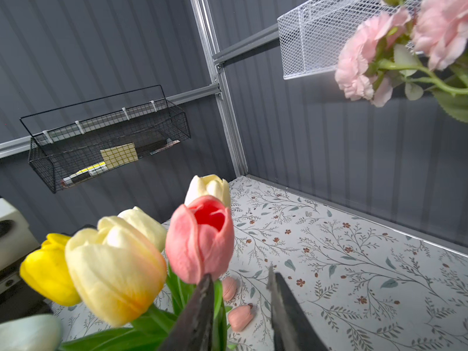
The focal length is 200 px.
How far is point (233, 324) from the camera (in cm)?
33.8
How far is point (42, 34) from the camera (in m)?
0.495
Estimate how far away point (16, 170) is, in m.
0.509
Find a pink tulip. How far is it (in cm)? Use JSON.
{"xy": [199, 244], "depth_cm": 8.9}
